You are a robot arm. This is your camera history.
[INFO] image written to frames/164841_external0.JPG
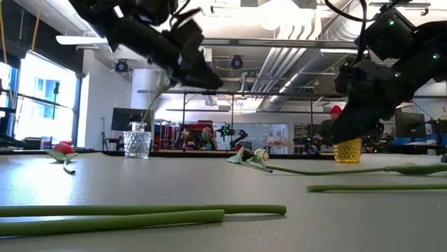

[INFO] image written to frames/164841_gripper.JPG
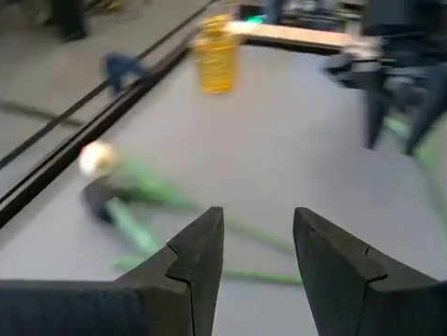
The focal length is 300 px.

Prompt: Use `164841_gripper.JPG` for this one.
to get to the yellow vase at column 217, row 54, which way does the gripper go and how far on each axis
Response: Left 1.4 inches, up 2.5 inches, forward 14.4 inches

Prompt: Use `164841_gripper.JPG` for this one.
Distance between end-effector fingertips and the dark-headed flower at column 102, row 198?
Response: Around 8.9 inches

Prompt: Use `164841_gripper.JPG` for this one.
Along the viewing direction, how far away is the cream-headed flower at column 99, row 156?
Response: Around 13.2 inches

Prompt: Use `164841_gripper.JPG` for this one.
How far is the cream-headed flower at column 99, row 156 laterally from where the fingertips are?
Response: Left 6.4 inches

